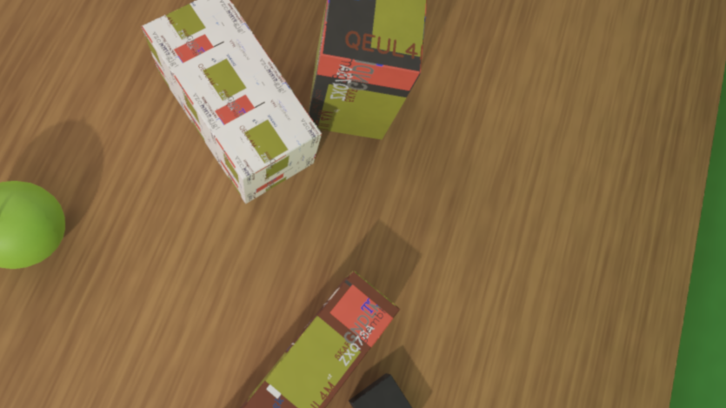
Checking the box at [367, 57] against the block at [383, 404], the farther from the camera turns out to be the block.
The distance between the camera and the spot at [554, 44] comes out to 55.4 cm.
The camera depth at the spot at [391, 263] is 47.5 cm.
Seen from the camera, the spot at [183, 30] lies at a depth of 41.4 cm.
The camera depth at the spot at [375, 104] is 43.1 cm.
